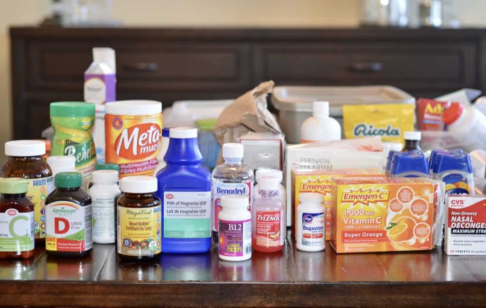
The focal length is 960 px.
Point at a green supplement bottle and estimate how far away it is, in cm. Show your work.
Position in the image: (75, 135)
Edges: (66, 101), (85, 186)
Span in pixels = sqrt((85 - 66)**2 + (186 - 101)**2) = 87 px
True span ~ 12.8 cm
Distance = focal length * true span / span in pixels = 960 * 12.8 / 87 = 141.2 cm
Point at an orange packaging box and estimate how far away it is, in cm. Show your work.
Position in the image: (384, 214)
Edges: (331, 216), (437, 211)
Span in pixels = sqrt((437 - 331)**2 + (216 - 211)**2) = 106 px
True span ~ 14.5 cm
Distance = focal length * true span / span in pixels = 960 * 14.5 / 106 = 131.3 cm
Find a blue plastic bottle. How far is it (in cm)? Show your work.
Position in the image: (184, 196)
Edges: (182, 127), (186, 252)
Span in pixels = sqrt((186 - 182)**2 + (252 - 127)**2) = 125 px
True span ~ 16.9 cm
Distance = focal length * true span / span in pixels = 960 * 16.9 / 125 = 129.8 cm
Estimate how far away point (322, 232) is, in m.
1.32
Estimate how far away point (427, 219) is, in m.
1.31
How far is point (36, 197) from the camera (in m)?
1.31
